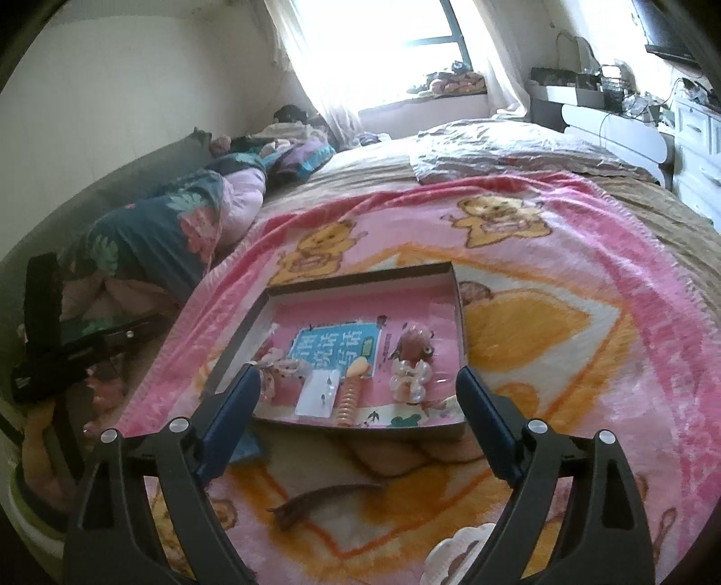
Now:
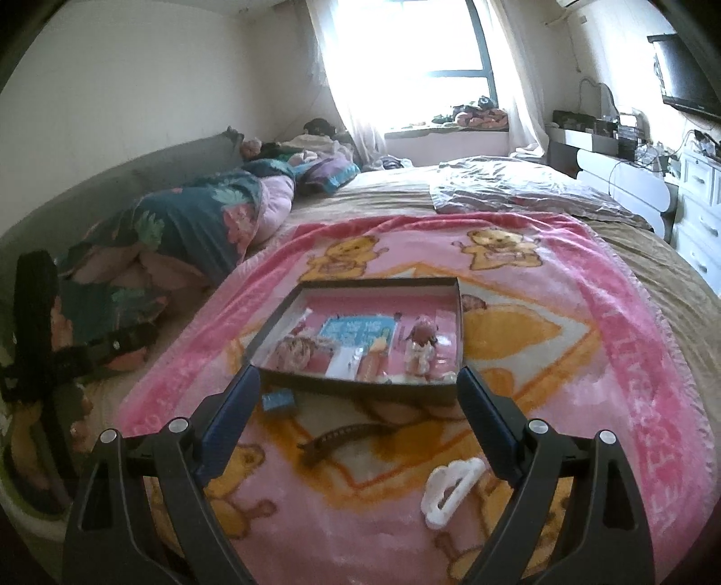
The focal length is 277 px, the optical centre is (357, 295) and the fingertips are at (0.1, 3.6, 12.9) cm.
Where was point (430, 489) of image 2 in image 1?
[431, 568]
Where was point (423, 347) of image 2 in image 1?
[415, 368]
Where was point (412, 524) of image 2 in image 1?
out of view
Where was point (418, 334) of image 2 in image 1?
[407, 349]
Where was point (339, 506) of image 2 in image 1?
[323, 579]
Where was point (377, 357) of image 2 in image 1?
[358, 382]
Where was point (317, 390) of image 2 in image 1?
[289, 431]
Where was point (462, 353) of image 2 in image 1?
[466, 362]
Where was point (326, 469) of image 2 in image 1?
[305, 534]
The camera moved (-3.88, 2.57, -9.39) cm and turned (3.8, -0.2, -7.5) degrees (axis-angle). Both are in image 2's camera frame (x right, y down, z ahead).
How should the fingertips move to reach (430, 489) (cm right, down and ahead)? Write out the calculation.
Same point in image 1: (431, 568)
Lens distortion: too large to triangulate
Estimated depth ≈ 19.3 cm
Right of the camera ≈ 6.4 cm
Down from the camera ≈ 17.1 cm
From the fingertips = (right, down, depth) - fingertips = (6.4, 17.1, 19.3) - (0.1, 3.6, 12.9) = (6.3, 13.5, 6.4) cm
Between the fingers? no
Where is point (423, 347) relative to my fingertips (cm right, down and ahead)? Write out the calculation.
Same point in image 1: (415, 368)
Lens distortion: small
Corrected for the turn = (415, 368) rotated by (-3.8, 0.2, 7.5) degrees = (406, 395)
Shift in y = 395 - 347 = 48 px
Pixels from centre = 395 - 295 = 100 px
Depth = (focal length · move down - pixels from centre · move ahead) / shift = (277 · 2.57 - 100 · (-9.39)) / 48 = (711.89 - (-939)) / 48 = 1650.89 / 48 = 34.4 cm
Right of the camera ≈ 8.5 cm
Down from the camera ≈ 6.7 cm
From the fingertips = (right, down, depth) - fingertips = (8.5, 6.7, 34.4) - (0.1, 3.6, 12.9) = (8.4, 3.1, 21.5) cm
Between the fingers? no
